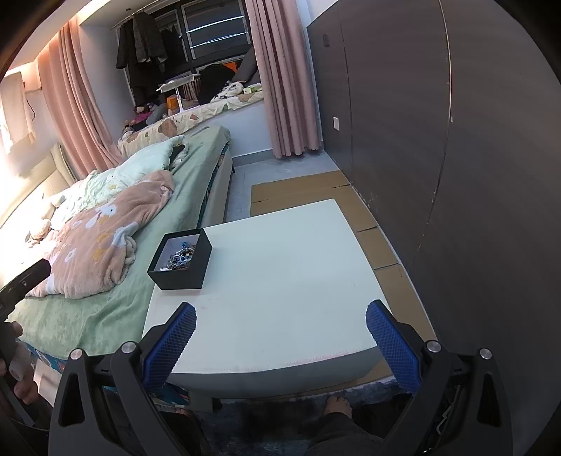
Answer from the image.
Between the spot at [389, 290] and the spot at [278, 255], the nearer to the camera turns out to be the spot at [278, 255].
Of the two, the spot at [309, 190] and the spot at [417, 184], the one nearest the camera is the spot at [417, 184].
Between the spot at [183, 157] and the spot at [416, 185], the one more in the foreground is the spot at [416, 185].
